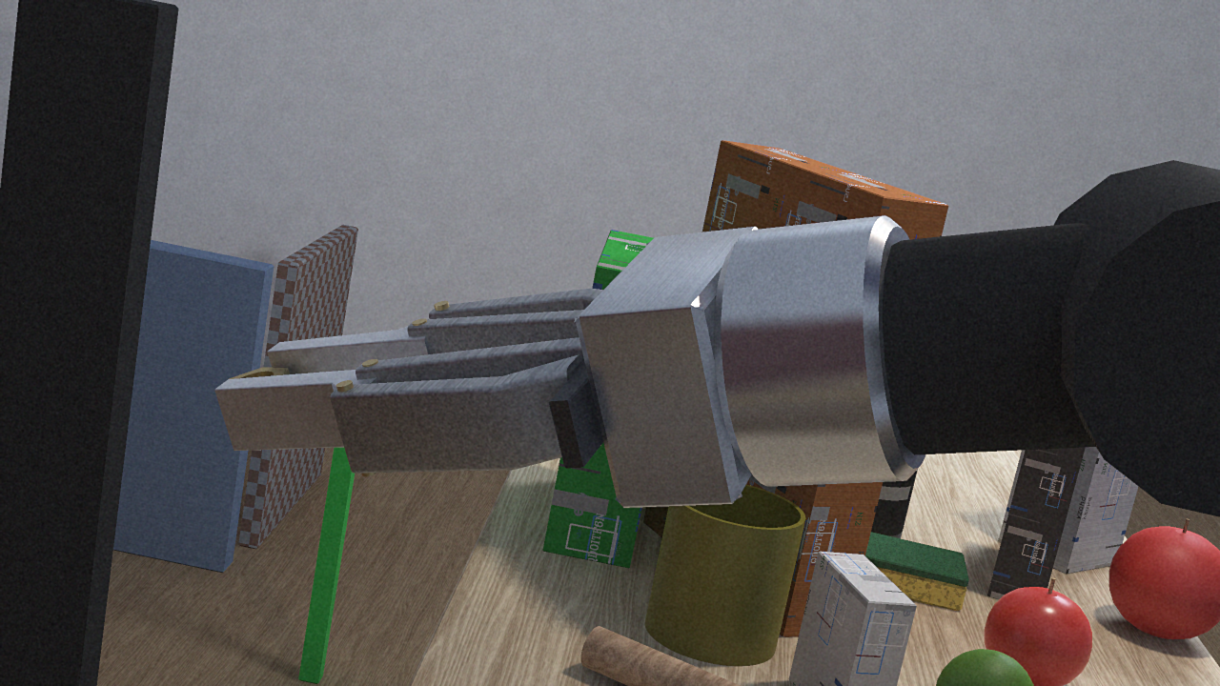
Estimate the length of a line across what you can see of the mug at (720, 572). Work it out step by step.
Actual size ~ 8.1 cm
Endpoints: (658, 558), (790, 588)
Apparent size = sqrt((790 - 658)**2 + (588 - 558)**2) = 135 px
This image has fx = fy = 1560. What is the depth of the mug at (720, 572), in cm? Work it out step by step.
Depth = focal length * actual size / apparent size = 1560 * 8.1 / 135 = 93.6 cm
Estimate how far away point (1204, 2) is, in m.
4.817
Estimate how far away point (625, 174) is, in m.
4.271
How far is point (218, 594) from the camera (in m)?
3.077
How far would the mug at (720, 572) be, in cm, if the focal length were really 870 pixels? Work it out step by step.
Depth = focal length * actual size / apparent size = 870 * 8.1 / 135 = 52.2 cm
